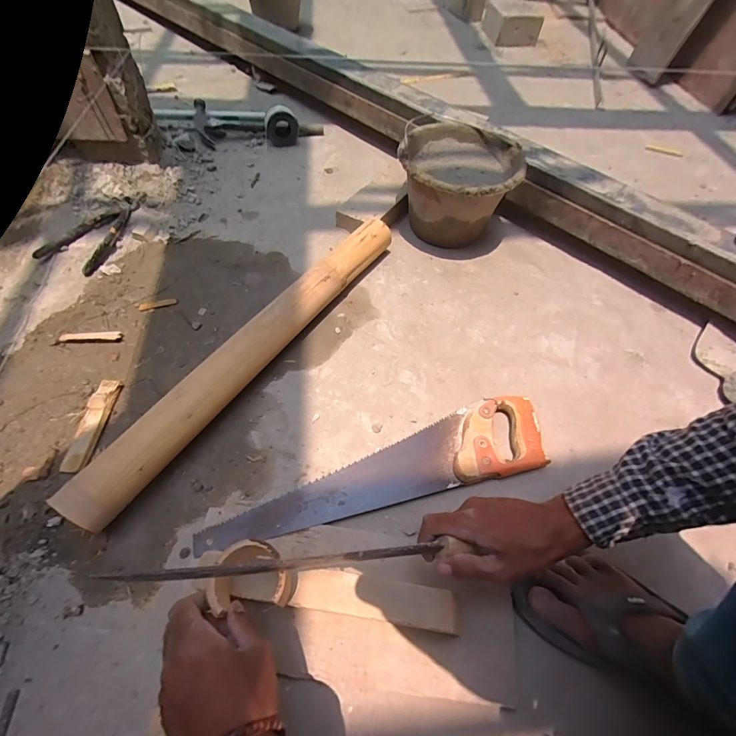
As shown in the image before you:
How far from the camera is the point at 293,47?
1.112 metres

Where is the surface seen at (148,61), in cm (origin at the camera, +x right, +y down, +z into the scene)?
(-68.9, -96.3, 121.5)

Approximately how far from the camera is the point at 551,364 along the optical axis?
664mm

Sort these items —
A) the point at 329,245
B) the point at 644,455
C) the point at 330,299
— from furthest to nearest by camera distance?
1. the point at 329,245
2. the point at 330,299
3. the point at 644,455

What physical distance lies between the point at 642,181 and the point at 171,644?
4.539ft

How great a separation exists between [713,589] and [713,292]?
0.488 meters

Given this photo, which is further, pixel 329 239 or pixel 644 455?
pixel 329 239

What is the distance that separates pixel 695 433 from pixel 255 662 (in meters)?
0.417

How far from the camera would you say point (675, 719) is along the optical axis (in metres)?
0.409

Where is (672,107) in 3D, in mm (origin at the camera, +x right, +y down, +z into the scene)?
(1048, -899, 1333)

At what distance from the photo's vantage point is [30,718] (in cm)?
38.5

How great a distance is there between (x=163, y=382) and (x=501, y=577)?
0.545 metres

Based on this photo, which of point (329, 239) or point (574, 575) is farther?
point (329, 239)

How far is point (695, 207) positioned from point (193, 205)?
122.7 cm

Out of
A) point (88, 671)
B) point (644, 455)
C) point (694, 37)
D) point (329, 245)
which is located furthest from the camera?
point (694, 37)

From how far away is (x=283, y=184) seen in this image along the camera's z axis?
3.034ft

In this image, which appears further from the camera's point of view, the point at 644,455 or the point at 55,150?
the point at 55,150

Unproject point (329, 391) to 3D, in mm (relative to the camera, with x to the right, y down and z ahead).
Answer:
(-61, 37, 617)

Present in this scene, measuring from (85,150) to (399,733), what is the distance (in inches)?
45.98

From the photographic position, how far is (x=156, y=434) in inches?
19.15

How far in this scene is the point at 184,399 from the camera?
51.8 cm

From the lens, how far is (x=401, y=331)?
2.268 feet

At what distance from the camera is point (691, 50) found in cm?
152.2
